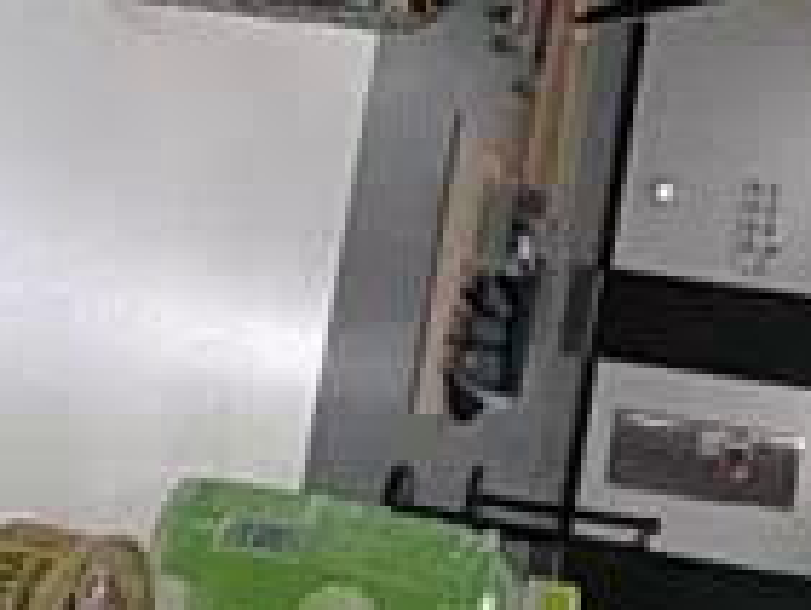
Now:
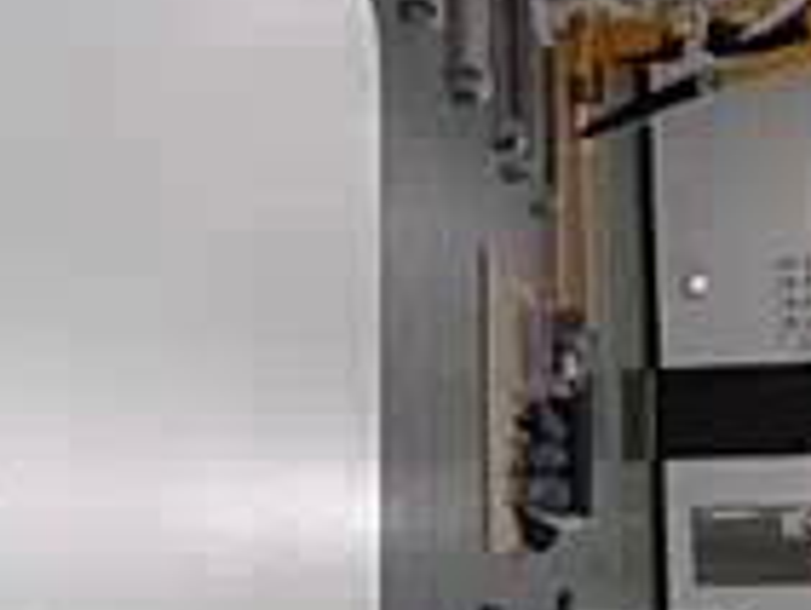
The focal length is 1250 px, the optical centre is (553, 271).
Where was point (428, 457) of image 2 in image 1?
[371, 318]
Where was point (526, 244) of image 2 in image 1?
[502, 120]
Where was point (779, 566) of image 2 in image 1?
[689, 480]
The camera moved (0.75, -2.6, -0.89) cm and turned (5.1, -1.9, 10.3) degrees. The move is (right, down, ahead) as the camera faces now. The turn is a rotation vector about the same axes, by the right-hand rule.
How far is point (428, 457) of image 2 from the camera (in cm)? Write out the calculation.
In image 1: (371, 318)
Lens distortion: small
With the camera's turn undone = (371, 318) rotated by (-5.1, 1.9, -10.3) degrees = (433, 457)
Disparity in x = 433 − 428 = 5 px, too small to triangulate
Depth by eye ≈ 391.4 cm
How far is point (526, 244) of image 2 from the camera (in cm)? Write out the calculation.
In image 1: (502, 120)
Lens distortion: small
With the camera's turn undone = (502, 120) rotated by (-5.1, 1.9, -10.3) degrees = (527, 239)
Disparity in y = 239 − 244 = -5 px, too small to triangulate
Depth by eye ≈ 533.3 cm
